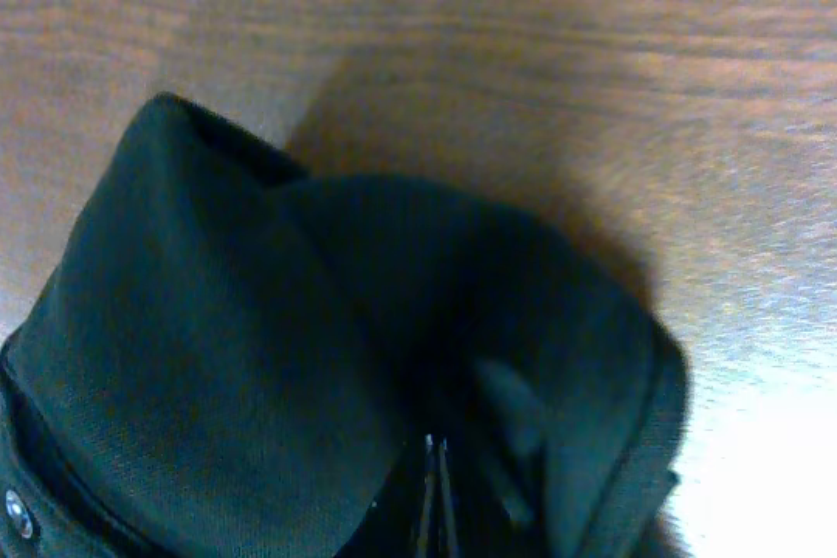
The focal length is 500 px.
whats the distance gripper tips -> the black cloth seen at <248, 318>
[inches] Round it. Digits only. -> 2
